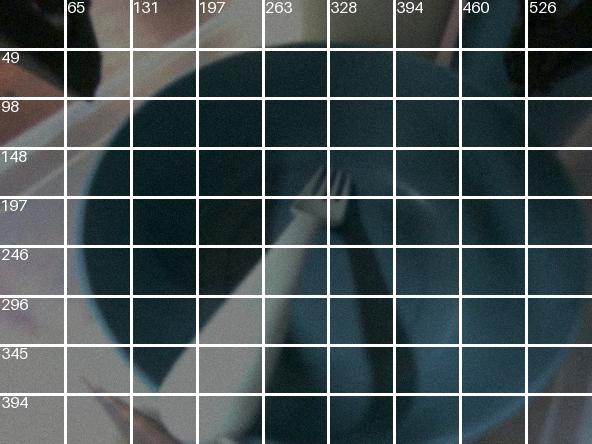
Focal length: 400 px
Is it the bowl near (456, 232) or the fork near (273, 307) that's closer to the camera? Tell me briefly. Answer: The fork is nearer.
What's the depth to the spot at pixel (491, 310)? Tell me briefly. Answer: I'd say 0.147 metres.
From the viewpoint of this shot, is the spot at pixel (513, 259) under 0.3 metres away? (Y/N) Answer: Y
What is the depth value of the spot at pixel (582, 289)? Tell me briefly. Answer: 0.112 metres or so.
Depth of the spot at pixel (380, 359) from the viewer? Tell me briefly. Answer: Roughly 0.165 metres.
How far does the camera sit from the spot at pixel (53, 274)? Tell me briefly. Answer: Roughly 0.217 metres.
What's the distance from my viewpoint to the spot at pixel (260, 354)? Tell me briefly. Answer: It's roughly 0.102 metres from the lens.
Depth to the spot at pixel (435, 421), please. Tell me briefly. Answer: Maybe 0.108 metres.
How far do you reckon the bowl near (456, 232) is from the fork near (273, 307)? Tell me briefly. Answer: 0.112 metres or so.
